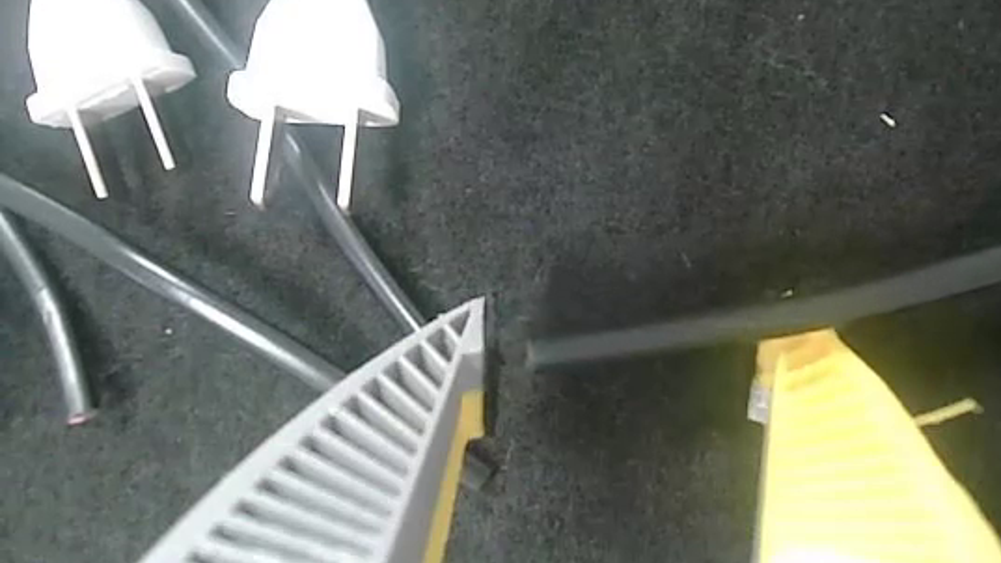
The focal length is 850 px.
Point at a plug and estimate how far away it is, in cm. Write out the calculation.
Pixel: (317, 53)
Opposite edges: (248, 52), (379, 35)
Size in pixels = sqrt((379 - 248)^2 + (52 - 35)^2) = 132 px
Actual size ≈ 2.0 cm
Distance = focal length * actual size / size in pixels = 850 * 2.0 / 132 = 12.9 cm
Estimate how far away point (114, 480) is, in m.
0.148
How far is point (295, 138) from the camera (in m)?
0.135
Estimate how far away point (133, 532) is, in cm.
14.8
